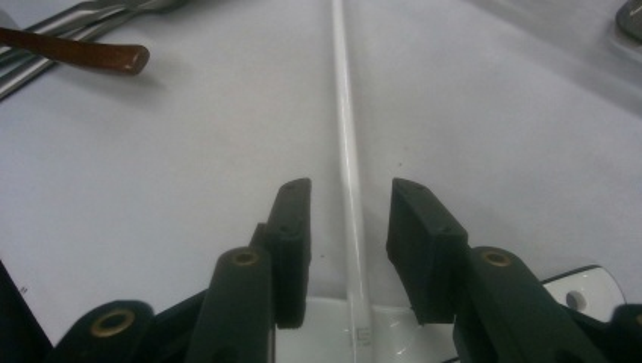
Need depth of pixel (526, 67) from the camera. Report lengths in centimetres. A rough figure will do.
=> 14 centimetres
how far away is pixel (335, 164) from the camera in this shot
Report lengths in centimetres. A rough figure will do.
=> 14 centimetres
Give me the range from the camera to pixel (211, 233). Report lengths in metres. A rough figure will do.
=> 0.14 metres
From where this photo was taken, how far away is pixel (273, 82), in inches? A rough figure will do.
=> 6 inches
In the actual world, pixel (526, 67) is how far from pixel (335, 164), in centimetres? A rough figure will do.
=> 9 centimetres
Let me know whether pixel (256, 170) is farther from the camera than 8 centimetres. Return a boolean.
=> True
